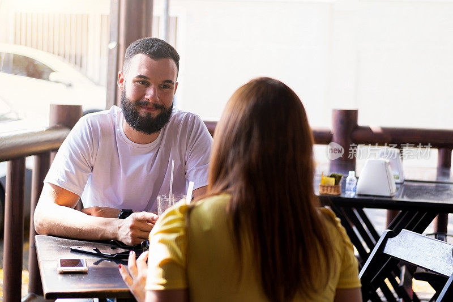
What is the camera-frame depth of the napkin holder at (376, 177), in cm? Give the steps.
Opposite edges: (356, 185), (396, 185)
True span parallel to the image plane ≈ 19.4 cm
Apparent span = 396 - 356 = 40 px
Focal length ≈ 560 px
Distance from the camera = focal length × true span / apparent span = 560 × 19.4 / 40 = 271.6 cm
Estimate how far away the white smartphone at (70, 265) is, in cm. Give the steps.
Opposite edges: (57, 268), (87, 268)
True span parallel to the image plane ≈ 7.6 cm
Apparent span = 87 - 57 = 30 px
Distance from the camera = focal length × true span / apparent span = 560 × 7.6 / 30 = 141.9 cm
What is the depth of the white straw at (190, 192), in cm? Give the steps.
Opposite edges: (192, 181), (188, 203)
True span parallel to the image plane ≈ 6.4 cm
Apparent span = √((192 - 188)² + (203 - 181)²) = 22 px
Distance from the camera = focal length × true span / apparent span = 560 × 6.4 / 22 = 162.9 cm
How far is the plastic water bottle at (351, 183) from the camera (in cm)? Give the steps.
Opposite edges: (352, 170), (349, 196)
True span parallel to the image plane ≈ 12.9 cm
Apparent span = √((352 - 349)² + (196 - 170)²) = 26 px
Distance from the camera = focal length × true span / apparent span = 560 × 12.9 / 26 = 277.8 cm
